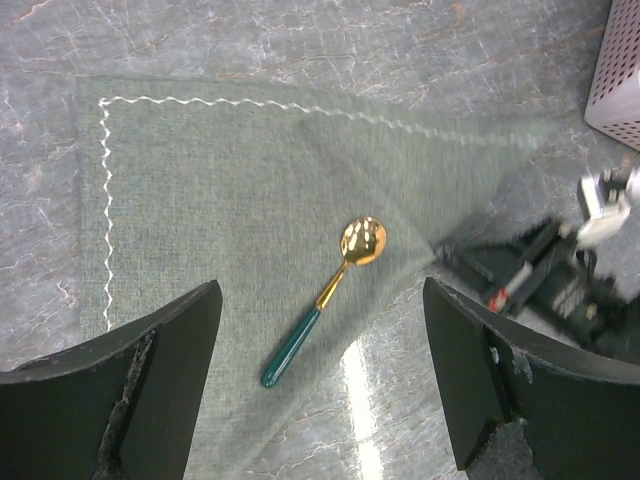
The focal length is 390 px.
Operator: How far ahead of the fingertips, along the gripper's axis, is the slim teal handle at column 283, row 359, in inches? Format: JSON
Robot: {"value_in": 2.5}
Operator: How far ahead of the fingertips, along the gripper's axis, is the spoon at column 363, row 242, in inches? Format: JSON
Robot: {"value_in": 6.6}
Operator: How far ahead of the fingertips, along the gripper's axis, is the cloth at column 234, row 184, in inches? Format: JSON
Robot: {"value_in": 7.6}
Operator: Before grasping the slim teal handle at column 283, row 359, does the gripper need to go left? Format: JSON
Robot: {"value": true}
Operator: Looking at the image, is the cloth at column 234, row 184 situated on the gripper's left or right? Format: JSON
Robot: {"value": "left"}
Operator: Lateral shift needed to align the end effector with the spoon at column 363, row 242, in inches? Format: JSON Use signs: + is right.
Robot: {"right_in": 1.6}
